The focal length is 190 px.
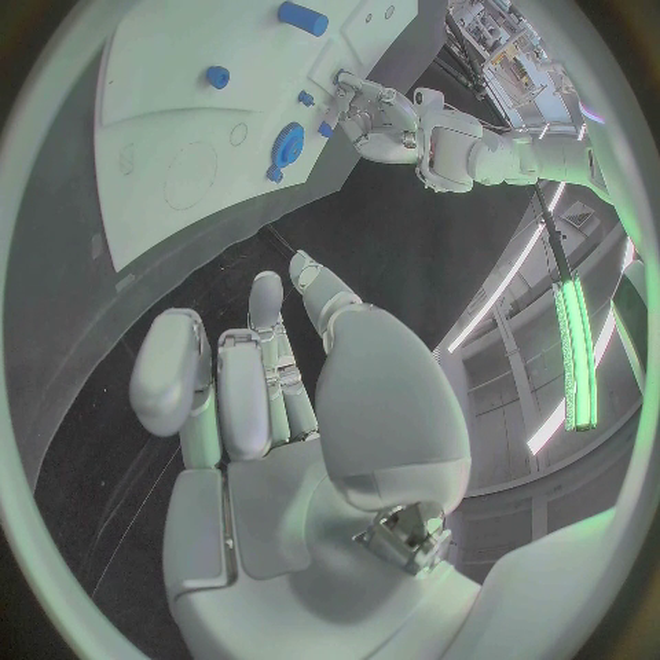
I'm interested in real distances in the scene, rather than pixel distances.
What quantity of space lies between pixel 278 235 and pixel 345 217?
364 millimetres

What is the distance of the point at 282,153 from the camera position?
0.708ft

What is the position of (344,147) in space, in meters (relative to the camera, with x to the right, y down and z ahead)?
(0.059, -0.409, 0.423)

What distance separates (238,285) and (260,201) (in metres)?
0.459

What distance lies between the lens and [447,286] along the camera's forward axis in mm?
1020

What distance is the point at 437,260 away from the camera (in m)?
0.968

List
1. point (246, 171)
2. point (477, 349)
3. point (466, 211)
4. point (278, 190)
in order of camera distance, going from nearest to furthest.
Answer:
1. point (246, 171)
2. point (278, 190)
3. point (466, 211)
4. point (477, 349)

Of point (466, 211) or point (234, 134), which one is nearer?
point (234, 134)

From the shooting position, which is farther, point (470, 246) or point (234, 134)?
point (470, 246)

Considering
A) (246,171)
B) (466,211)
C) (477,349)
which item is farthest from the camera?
(477,349)

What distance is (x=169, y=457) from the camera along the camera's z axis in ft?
1.500

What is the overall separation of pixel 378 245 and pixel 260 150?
34.94 inches

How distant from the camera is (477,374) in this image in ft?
6.992

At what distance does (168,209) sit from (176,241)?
0.175 ft

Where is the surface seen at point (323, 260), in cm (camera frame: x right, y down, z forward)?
(0.2, -30.4, 98.8)

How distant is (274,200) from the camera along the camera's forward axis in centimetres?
33.5

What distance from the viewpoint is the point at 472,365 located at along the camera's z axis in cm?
217.4

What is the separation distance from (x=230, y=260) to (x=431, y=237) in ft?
3.459

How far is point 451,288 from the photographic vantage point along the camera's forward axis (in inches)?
40.27

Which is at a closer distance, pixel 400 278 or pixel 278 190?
pixel 278 190

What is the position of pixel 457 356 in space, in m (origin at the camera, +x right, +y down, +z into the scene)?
(1.875, 0.303, 2.194)

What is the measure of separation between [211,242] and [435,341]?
1.346 metres

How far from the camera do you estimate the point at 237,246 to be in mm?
708
